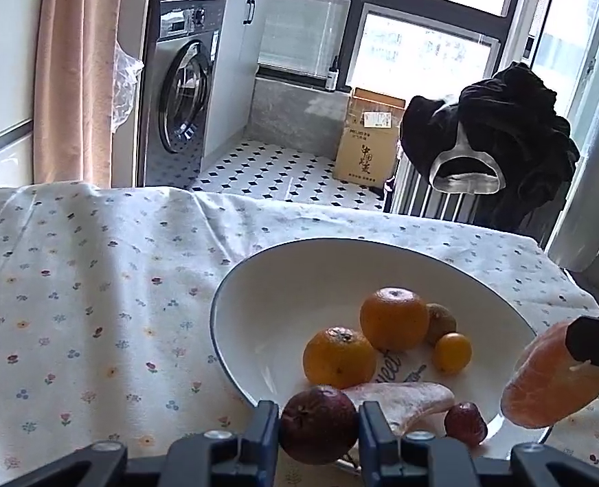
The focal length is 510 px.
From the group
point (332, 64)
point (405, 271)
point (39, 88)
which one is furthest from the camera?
point (332, 64)

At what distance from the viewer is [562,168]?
1.10m

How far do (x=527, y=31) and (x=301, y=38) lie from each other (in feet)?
4.04

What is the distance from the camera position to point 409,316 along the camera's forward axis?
30.6cm

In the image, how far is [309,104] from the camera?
2812 millimetres

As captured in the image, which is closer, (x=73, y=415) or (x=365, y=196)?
(x=73, y=415)

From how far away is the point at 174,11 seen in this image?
155.7 centimetres

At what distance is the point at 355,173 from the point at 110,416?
236.0 centimetres

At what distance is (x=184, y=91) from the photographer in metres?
1.82

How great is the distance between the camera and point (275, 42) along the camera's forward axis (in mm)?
2748

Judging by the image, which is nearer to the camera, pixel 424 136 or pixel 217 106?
pixel 424 136

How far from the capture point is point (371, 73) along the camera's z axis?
2763mm

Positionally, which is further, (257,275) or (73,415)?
(257,275)

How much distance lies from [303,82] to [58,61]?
1.94m

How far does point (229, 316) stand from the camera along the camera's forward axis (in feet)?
0.92

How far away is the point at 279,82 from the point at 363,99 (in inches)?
21.93

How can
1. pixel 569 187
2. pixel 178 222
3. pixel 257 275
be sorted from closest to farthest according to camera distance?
pixel 257 275, pixel 178 222, pixel 569 187

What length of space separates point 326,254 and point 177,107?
159.7 cm

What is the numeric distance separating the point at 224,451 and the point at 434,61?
2.88m

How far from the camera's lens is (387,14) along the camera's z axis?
2.56m

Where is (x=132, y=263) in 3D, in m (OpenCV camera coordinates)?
(-0.120, 0.013, 0.354)

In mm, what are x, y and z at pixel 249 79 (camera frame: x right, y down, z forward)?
(-270, -884, 2643)

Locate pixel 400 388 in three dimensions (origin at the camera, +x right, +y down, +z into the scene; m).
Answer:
(0.054, 0.077, 0.260)
